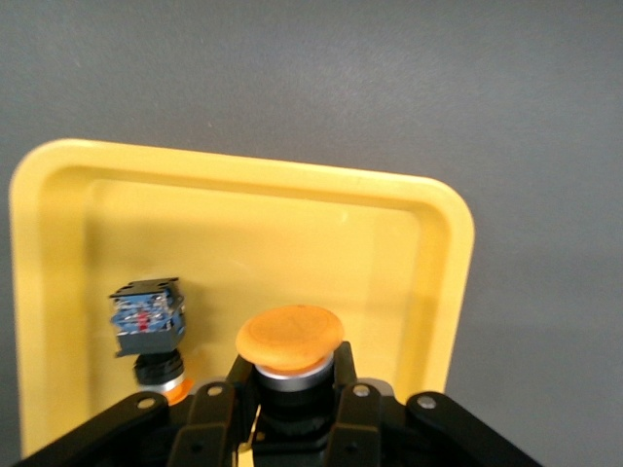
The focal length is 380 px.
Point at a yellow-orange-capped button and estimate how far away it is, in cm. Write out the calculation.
Pixel: (290, 340)
Opposite edges: (237, 351), (343, 328)
Apparent span = sqrt((343 - 237)^2 + (351 - 328)^2) = 108 px
Physical span ≈ 3.9 cm
Distance from the camera = focal length * physical span / apparent span = 380 * 3.9 / 108 = 13.7 cm
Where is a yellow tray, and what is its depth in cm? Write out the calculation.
Pixel: (256, 233)
Opposite edges: (15, 298), (467, 275)
Apparent span = sqrt((467 - 15)^2 + (298 - 275)^2) = 453 px
Physical span ≈ 26.8 cm
Distance from the camera = focal length * physical span / apparent span = 380 * 26.8 / 453 = 22.5 cm
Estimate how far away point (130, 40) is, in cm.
22.2
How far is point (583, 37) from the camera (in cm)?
23.6
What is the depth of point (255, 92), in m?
0.23
